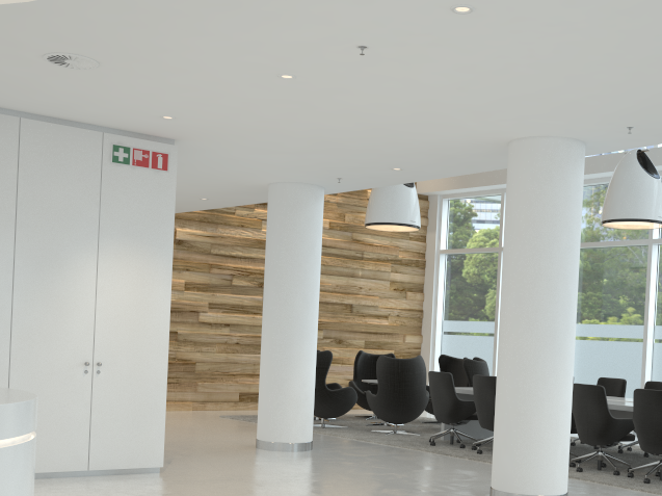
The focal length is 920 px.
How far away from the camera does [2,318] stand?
7845 mm

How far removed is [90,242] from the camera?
27.3 feet

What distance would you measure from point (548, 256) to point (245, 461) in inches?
156

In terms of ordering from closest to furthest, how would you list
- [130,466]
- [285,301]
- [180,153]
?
[130,466], [180,153], [285,301]

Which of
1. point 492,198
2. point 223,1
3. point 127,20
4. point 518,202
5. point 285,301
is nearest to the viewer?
point 223,1

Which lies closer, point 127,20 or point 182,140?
point 127,20

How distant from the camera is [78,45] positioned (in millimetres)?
6118

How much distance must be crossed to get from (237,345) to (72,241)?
8047mm

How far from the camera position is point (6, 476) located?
390 cm

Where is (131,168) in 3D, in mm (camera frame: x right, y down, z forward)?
(-1788, -695, 8561)

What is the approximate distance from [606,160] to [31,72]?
10.7m

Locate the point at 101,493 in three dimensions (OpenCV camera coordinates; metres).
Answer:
(-1.84, 1.96, 7.33)

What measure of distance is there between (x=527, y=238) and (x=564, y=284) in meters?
0.50

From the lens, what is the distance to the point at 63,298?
814cm

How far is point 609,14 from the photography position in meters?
4.93

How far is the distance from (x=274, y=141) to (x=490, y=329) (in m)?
9.78

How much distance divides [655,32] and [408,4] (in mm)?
1386

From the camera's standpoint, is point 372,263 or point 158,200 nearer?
point 158,200

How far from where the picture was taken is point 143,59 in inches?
250

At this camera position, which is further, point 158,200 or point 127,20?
point 158,200

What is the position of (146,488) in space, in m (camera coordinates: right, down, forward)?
(-1.55, 2.01, 7.66)

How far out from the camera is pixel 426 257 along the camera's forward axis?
18541mm

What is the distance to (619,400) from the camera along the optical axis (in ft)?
36.4
